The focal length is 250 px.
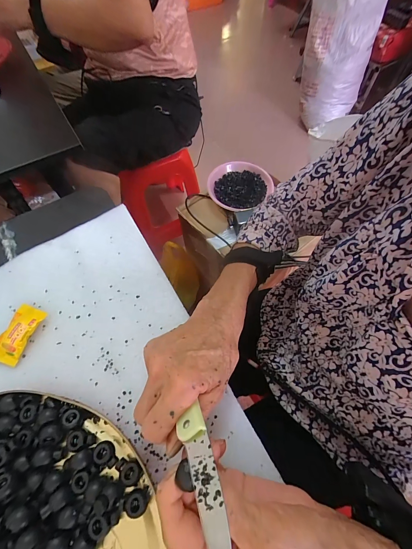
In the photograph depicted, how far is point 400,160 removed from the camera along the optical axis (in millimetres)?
200

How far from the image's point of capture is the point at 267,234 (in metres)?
0.323

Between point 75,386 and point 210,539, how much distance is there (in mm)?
186

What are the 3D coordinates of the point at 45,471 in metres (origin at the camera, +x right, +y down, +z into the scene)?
(-0.134, 0.164, 0.221)

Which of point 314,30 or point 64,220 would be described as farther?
point 314,30

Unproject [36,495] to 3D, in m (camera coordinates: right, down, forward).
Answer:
(-0.137, 0.179, 0.214)

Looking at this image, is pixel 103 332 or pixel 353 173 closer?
pixel 353 173

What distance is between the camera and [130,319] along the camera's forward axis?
0.954 feet

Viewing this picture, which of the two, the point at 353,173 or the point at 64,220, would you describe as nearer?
the point at 353,173

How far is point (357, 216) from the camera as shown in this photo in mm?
264

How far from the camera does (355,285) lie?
26.0 centimetres

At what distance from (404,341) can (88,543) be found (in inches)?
11.57

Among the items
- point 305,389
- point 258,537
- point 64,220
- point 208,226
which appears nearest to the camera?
point 258,537

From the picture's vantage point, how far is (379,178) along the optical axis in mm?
219

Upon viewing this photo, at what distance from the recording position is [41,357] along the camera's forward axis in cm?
27.9

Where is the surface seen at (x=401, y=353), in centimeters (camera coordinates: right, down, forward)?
(17.1, 6.8, 21.6)

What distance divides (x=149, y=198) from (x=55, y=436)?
1.362 m

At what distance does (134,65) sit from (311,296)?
29.56 inches

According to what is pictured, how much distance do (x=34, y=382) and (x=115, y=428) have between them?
0.099m

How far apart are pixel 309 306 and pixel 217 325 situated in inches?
6.34

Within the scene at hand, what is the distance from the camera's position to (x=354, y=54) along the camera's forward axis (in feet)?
3.892

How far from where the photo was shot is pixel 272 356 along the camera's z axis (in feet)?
1.305

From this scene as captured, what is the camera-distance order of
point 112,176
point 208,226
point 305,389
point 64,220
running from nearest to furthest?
1. point 305,389
2. point 64,220
3. point 112,176
4. point 208,226
